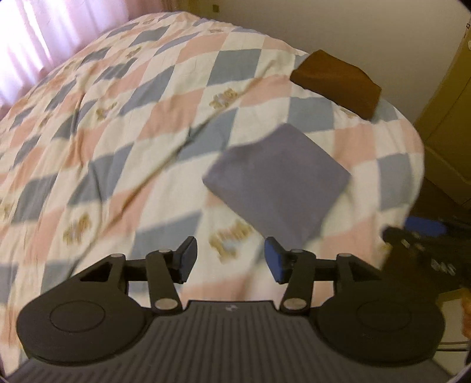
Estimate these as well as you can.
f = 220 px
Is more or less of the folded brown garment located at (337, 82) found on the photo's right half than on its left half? more
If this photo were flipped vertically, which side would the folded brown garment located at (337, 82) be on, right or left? right
